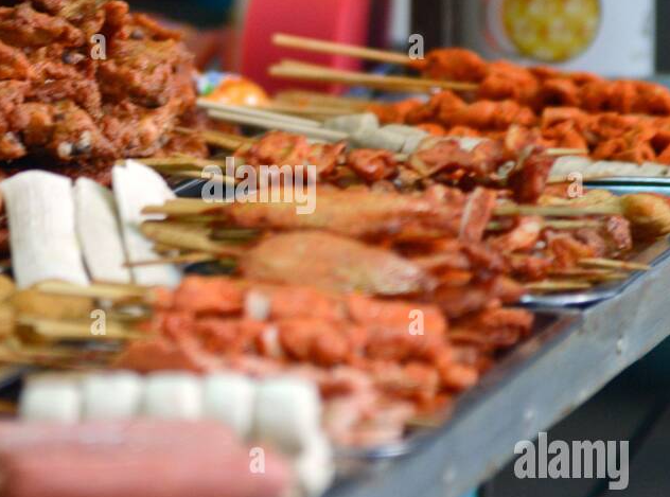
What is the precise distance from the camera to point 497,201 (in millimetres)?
2682

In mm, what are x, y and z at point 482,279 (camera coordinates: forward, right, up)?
(2358, 189, -39)

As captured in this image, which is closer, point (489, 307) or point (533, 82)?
point (489, 307)

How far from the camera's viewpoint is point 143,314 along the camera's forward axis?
7.49 feet

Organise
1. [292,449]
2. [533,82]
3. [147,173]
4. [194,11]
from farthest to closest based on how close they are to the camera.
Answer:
[194,11] → [533,82] → [147,173] → [292,449]

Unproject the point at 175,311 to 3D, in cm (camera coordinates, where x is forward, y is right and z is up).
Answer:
(220, -19, -8)

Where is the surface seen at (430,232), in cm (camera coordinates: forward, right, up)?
(244, 13, 2)

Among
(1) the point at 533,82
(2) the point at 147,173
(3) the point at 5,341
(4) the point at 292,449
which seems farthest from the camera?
(1) the point at 533,82

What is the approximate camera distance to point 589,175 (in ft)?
9.69

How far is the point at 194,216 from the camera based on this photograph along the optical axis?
251 cm

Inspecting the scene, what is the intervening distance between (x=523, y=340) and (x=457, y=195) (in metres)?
0.39

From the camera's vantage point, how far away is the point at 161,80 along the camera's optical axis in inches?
115

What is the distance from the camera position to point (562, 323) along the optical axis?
91.4 inches

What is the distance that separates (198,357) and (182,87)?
3.40ft

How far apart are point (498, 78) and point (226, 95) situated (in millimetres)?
497

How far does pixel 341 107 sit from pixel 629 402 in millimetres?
4244

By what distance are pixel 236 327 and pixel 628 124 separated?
1.26 m

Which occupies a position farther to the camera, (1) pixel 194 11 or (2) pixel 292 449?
(1) pixel 194 11

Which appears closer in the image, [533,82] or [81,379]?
[81,379]

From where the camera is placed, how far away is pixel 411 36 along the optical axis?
12.4ft

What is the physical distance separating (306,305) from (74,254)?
0.39 meters

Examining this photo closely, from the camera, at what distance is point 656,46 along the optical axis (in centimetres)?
743

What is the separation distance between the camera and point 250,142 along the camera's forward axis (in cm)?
299
